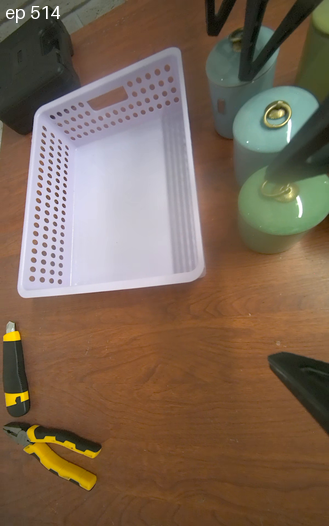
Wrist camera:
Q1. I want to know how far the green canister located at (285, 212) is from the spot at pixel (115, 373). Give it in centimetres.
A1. They're about 31cm apart.

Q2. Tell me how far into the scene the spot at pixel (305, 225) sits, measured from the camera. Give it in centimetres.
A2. Somewhere near 17cm.

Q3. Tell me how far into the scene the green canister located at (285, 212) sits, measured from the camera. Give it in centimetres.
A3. Depth: 17cm.

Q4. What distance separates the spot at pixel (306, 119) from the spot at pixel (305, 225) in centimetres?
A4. Somewhere around 11cm.

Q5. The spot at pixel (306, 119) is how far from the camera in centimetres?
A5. Roughly 18cm.

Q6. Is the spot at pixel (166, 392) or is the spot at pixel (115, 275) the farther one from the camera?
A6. The spot at pixel (115, 275) is further.

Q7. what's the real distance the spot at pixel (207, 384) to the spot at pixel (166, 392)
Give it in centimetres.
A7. Looks like 6cm.

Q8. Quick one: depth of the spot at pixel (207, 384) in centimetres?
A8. It's 25cm away.

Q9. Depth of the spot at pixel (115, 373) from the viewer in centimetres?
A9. Looks like 29cm.

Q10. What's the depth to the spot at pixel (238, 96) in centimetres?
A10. It's roughly 23cm from the lens.

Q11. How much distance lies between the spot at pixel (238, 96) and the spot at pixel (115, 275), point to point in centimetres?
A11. My estimate is 30cm.

